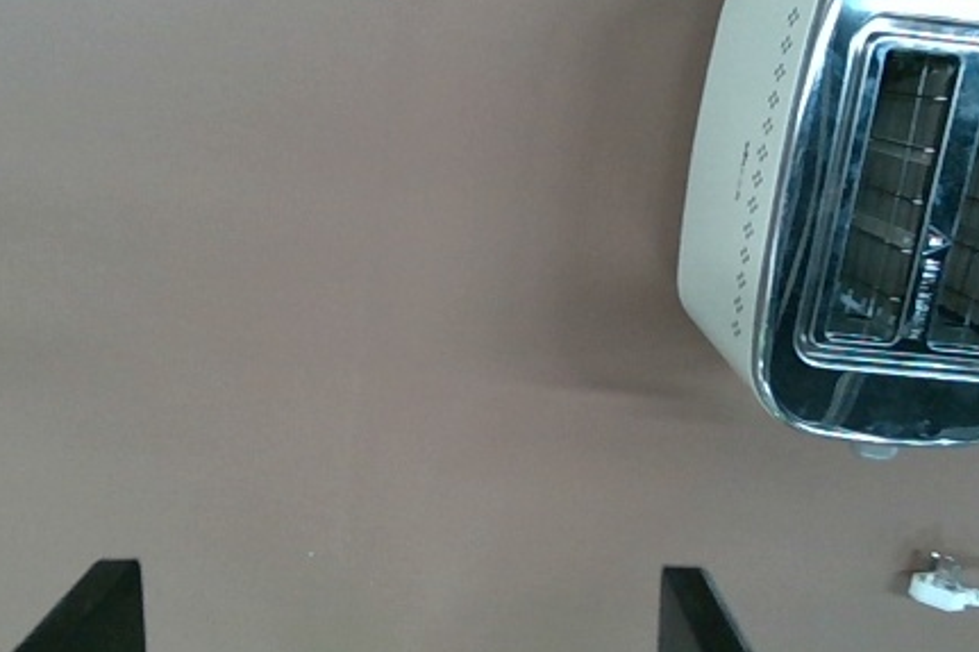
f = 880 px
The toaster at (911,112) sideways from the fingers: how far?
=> Right: 231 mm.
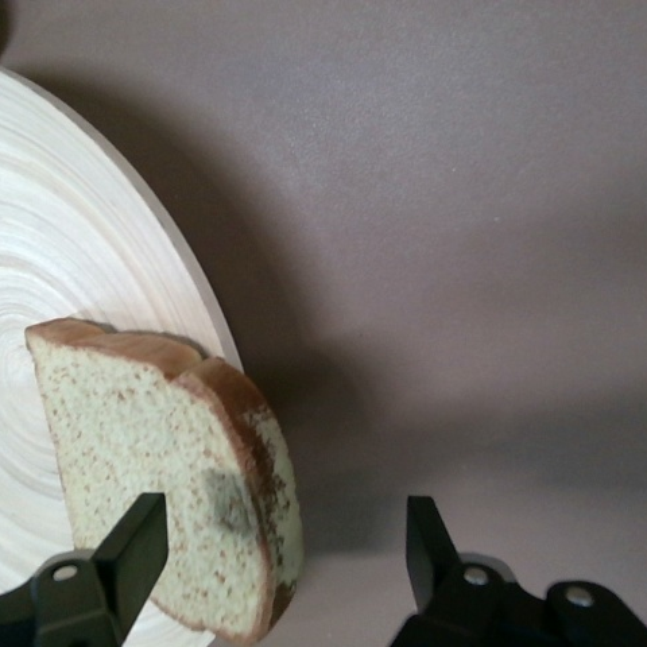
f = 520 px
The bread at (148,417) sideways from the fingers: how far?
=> Left: 49 mm.
